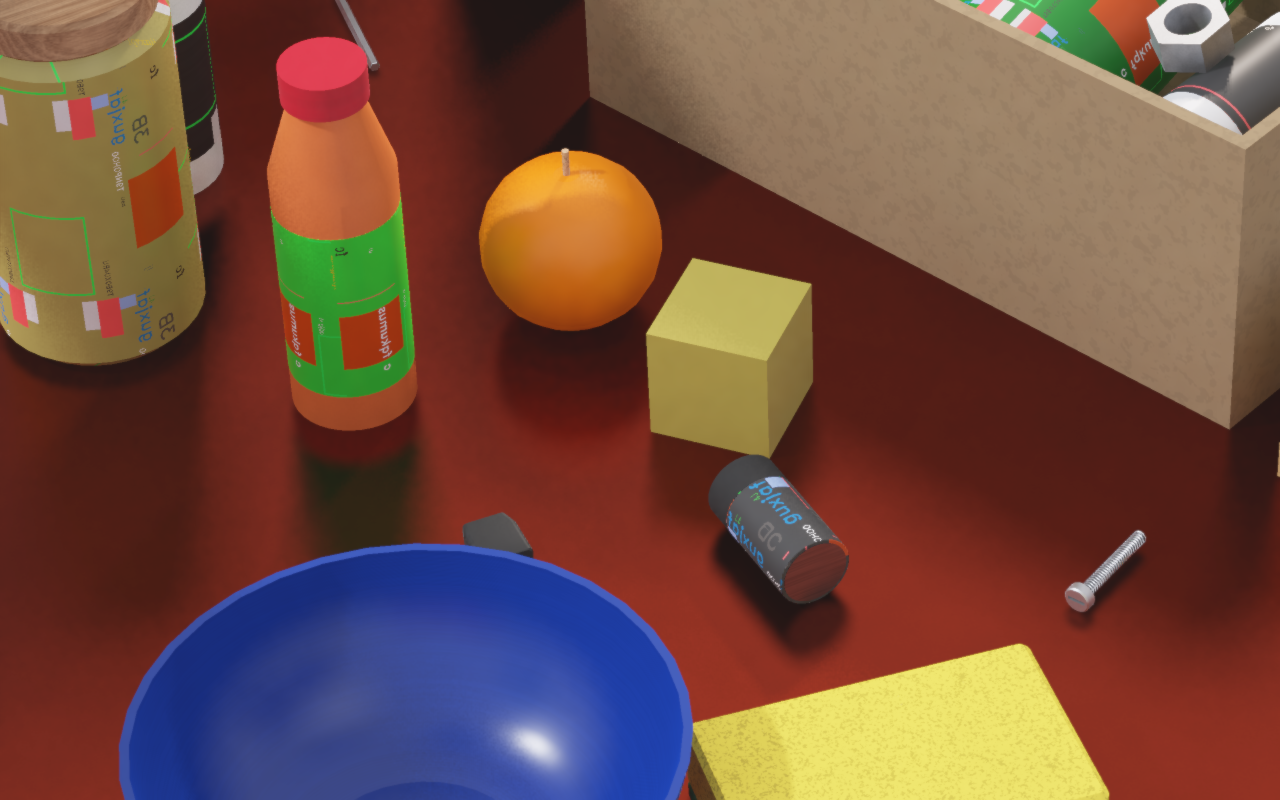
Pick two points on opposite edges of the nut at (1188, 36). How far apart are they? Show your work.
Actual size ≈ 2.8 cm
Edges: (1151, 36), (1232, 36)
Size in the image = 1232 - 1151 = 81 px
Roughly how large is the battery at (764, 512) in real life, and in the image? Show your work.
Actual size ≈ 5.6 cm
Edges: (725, 467), (831, 590)
Size in the image = sqrt((831 - 725)^2 + (590 - 467)^2) = 162 px
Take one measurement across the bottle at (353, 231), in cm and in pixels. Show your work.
Actual size ≈ 4.3 cm
Edges: (274, 240), (403, 227)
Size in the image = sqrt((403 - 274)^2 + (240 - 227)^2) = 130 px
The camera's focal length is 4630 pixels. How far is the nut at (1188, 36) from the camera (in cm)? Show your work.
Distance from the camera = focal length * actual size / size in the image = 4630 * 2.8 / 81 = 160.0 cm
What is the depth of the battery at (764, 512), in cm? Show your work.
Distance from the camera = focal length * actual size / size in the image = 4630 * 5.6 / 162 = 160.0 cm
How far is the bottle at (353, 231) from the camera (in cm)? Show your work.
Distance from the camera = focal length * actual size / size in the image = 4630 * 4.3 / 130 = 153.1 cm
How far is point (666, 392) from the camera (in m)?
1.583
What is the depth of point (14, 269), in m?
1.611
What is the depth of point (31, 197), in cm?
158.3
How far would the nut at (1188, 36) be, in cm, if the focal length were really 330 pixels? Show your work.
Distance from the camera = focal length * actual size / size in the image = 330 * 2.8 / 81 = 11.4 cm
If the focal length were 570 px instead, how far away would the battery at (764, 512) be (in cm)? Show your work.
Distance from the camera = focal length * actual size / size in the image = 570 * 5.6 / 162 = 19.7 cm
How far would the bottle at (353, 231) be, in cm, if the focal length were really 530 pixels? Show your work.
Distance from the camera = focal length * actual size / size in the image = 530 * 4.3 / 130 = 17.5 cm
